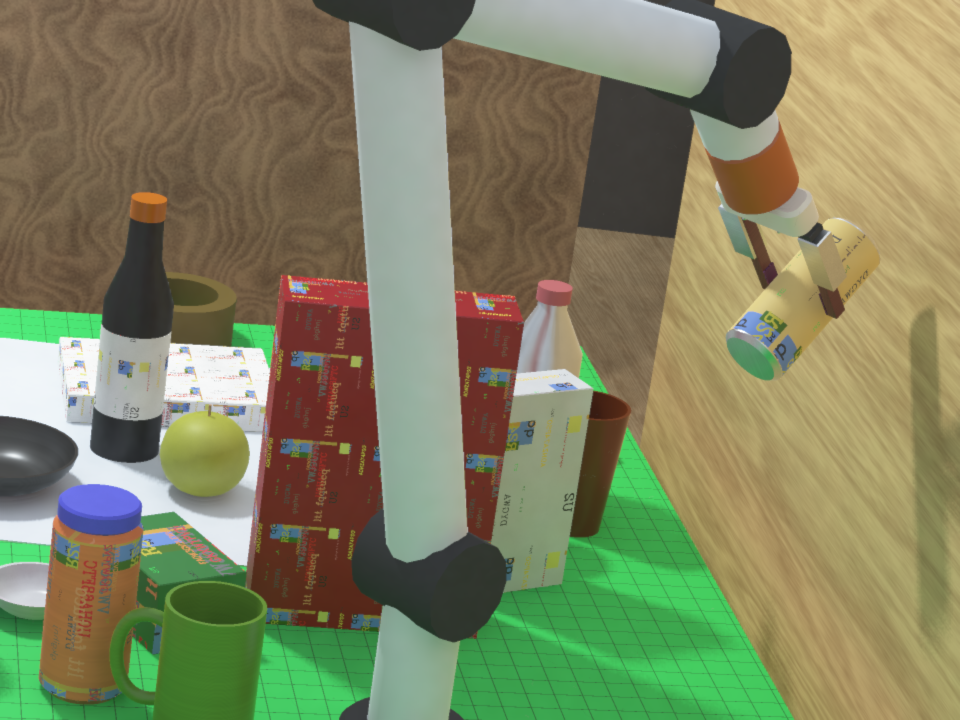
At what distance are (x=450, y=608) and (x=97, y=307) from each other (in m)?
1.081

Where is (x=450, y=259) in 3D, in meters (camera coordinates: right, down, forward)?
(-0.019, -0.065, 1.840)

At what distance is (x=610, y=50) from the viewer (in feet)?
6.169

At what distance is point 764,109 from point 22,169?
1.084m

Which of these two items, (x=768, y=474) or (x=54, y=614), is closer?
(x=54, y=614)

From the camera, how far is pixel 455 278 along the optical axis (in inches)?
117.68

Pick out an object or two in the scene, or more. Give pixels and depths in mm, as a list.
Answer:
- mug (200, 652): 1961 mm
- bottle (134, 342): 2423 mm

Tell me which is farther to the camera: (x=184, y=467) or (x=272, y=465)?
(x=184, y=467)

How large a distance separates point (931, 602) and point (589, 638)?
11.12 inches

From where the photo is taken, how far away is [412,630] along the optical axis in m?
1.960

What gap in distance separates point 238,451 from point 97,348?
29.4 cm

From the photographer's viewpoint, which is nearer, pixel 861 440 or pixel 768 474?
pixel 861 440

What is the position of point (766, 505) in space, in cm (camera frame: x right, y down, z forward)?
(25.5, 13.0, 254.5)

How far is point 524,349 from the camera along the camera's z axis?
2.457m

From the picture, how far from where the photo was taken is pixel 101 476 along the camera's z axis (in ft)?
7.966

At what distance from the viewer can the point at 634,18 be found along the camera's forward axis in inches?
74.51

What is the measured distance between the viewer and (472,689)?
2.156m

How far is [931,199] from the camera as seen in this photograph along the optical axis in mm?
2198
